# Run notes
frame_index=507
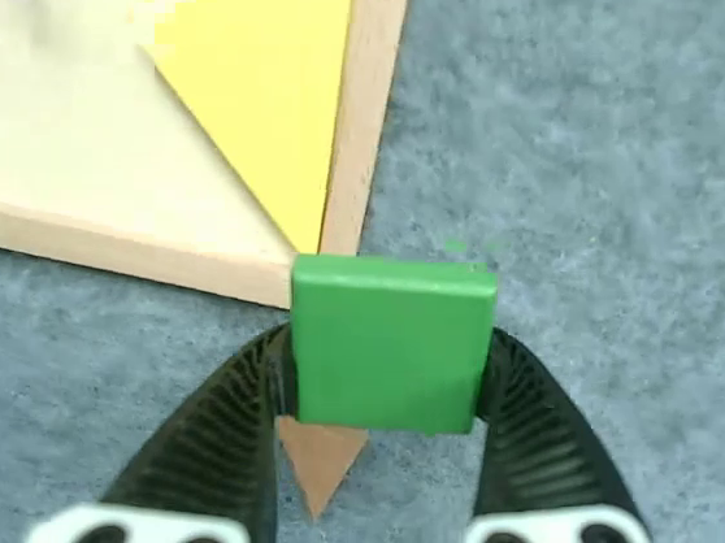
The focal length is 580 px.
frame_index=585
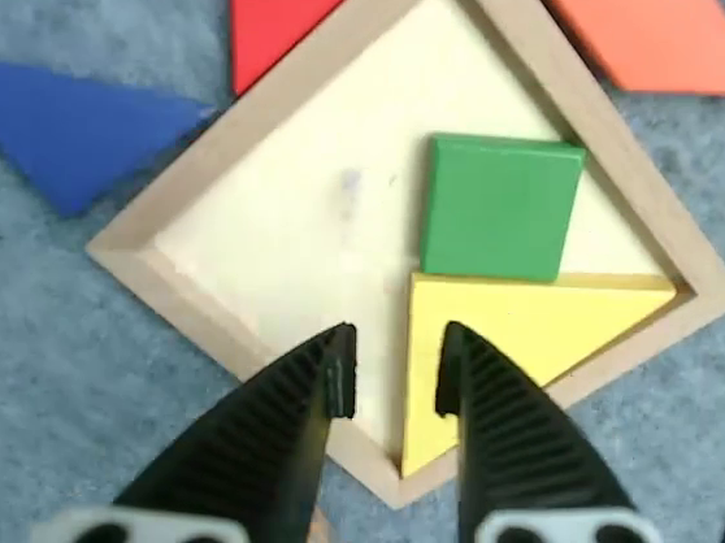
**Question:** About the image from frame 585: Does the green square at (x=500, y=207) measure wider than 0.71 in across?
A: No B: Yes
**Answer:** B: Yes

